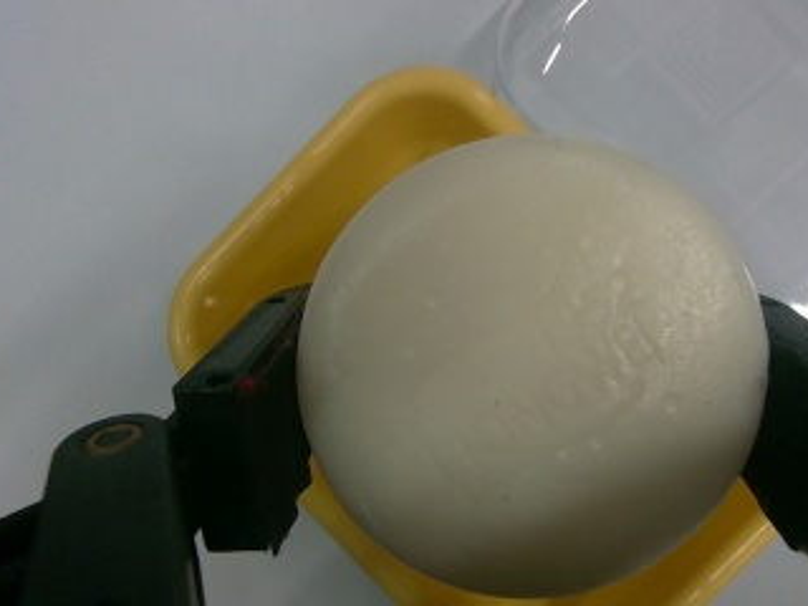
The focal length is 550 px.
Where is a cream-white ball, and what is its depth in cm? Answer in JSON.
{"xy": [536, 352], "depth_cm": 6.8}
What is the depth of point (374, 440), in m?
0.072
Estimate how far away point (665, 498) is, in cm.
6.9
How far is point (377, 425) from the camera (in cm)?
7.2
